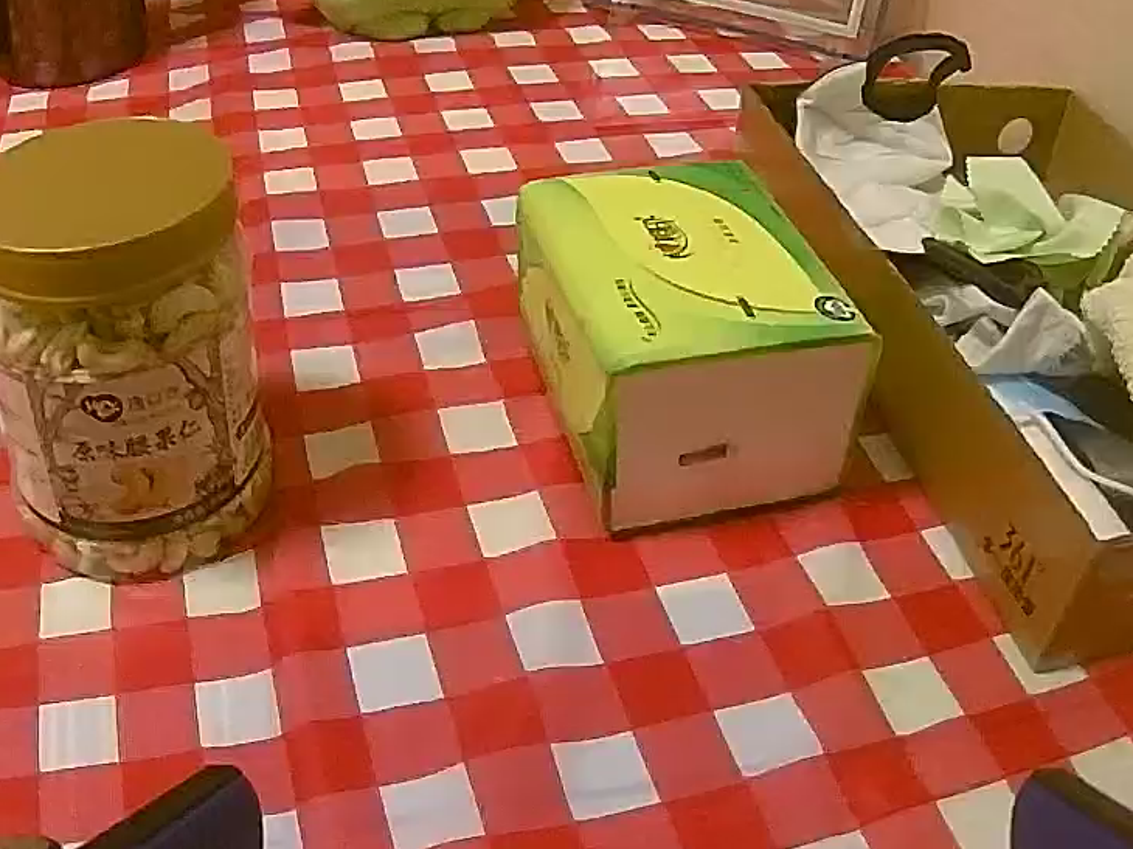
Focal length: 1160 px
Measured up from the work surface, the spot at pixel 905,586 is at zero centimetres.
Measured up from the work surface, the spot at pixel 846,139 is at four centimetres.
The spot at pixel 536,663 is zero centimetres above the work surface.
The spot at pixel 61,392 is eight centimetres above the work surface.
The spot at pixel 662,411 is six centimetres above the work surface.
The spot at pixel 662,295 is eight centimetres above the work surface.
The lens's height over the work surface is thirty centimetres.
